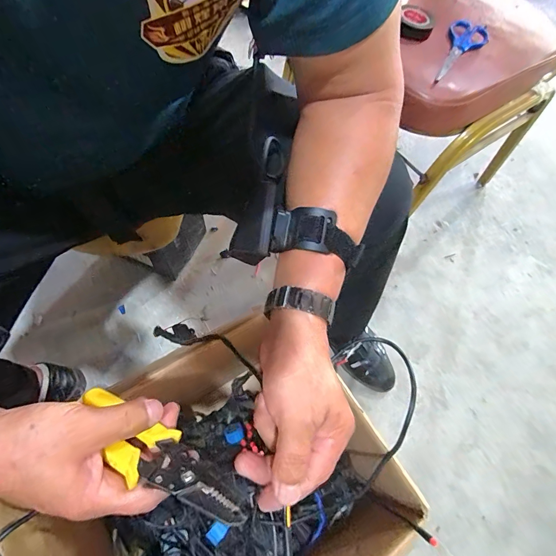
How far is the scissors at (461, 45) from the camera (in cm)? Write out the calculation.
Opposite edges: (433, 83), (489, 37)
Actual size parallel to the image plane ~ 11.1 cm
Size in pixels = sqrt((489 - 433)**2 + (83 - 37)**2) = 72 px
Focal length ~ 340 px
Distance = focal length * actual size / size in pixels = 340 * 11.1 / 72 = 52.4 cm
